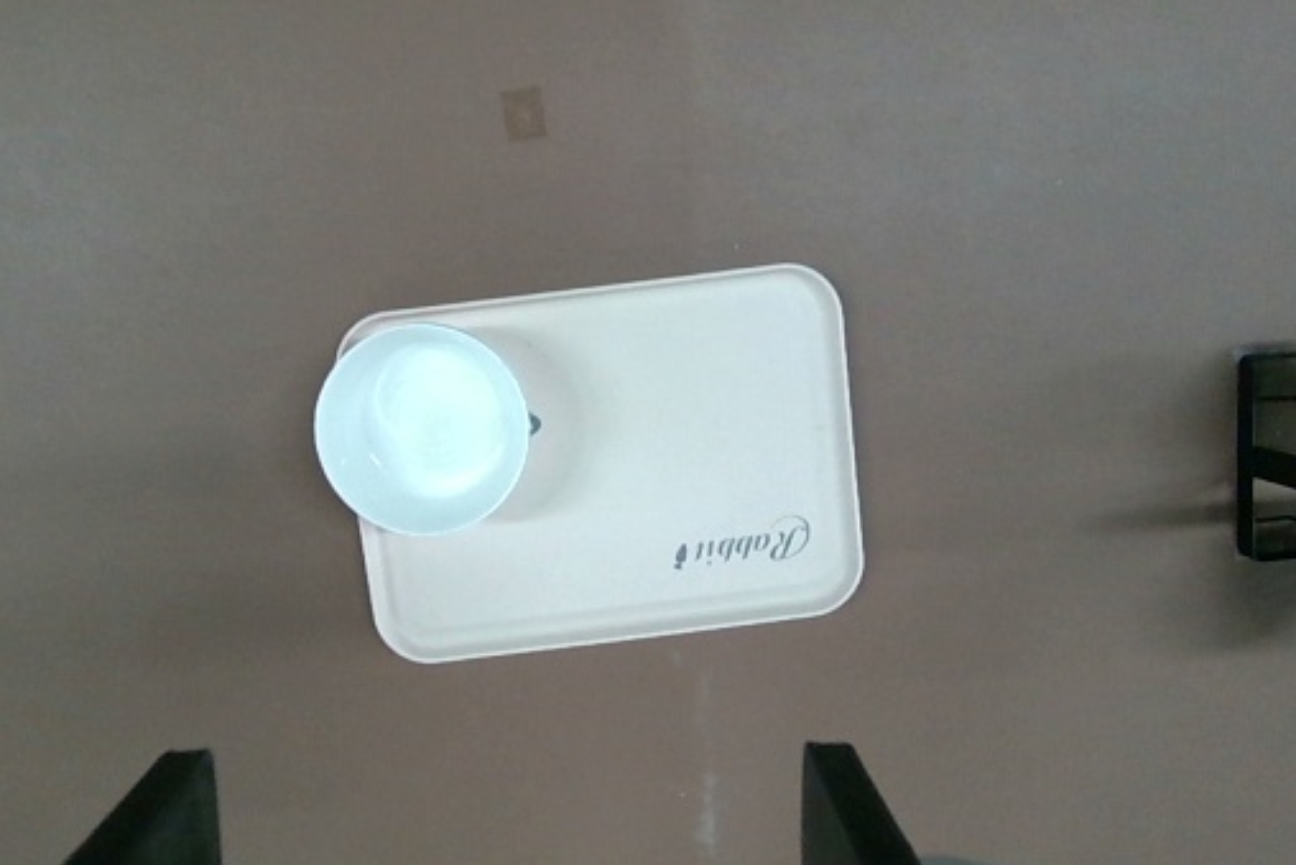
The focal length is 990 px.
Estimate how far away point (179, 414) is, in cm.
60.5
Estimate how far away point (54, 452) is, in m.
0.61
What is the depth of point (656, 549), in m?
0.62
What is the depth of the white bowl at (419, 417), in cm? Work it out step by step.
Actual size ≈ 11.9 cm
Edges: (317, 429), (529, 429)
Apparent size = 529 - 317 = 212 px
Distance = focal length · actual size / apparent size = 990 · 11.9 / 212 = 55.6 cm
